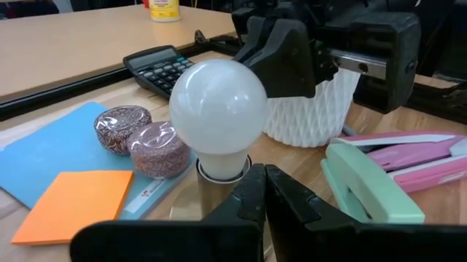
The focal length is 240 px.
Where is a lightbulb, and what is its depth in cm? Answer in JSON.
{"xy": [217, 102], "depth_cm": 10.1}
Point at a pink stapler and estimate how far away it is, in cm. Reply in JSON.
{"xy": [424, 163], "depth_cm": 25.0}
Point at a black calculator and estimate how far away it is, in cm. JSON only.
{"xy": [156, 65], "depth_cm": 45.4}
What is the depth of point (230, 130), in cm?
10.3
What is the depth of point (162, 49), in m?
0.484
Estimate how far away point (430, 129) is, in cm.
34.5
